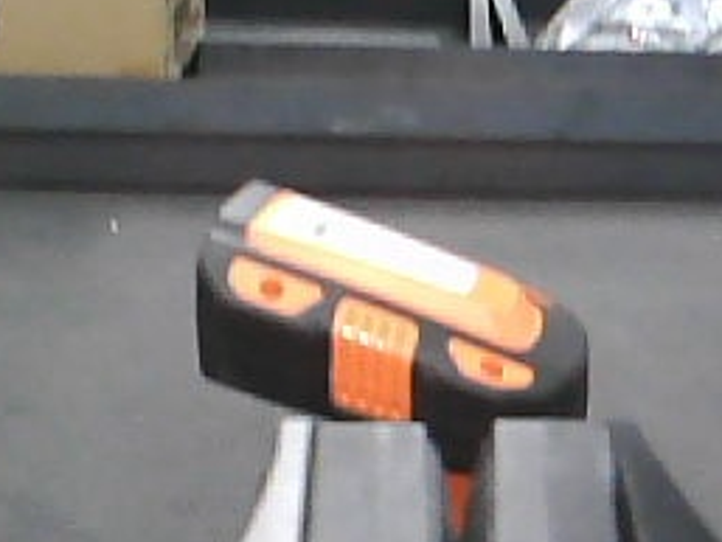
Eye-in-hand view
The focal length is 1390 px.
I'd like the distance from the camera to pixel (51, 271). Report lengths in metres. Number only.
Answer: 0.810
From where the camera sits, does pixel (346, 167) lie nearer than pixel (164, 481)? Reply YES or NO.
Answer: NO.
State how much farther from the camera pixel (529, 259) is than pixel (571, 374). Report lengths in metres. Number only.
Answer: 0.475
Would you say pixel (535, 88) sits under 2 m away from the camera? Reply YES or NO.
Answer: YES.
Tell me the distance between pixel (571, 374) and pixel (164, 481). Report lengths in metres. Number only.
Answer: 0.289
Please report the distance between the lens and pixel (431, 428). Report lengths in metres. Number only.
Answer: 0.336
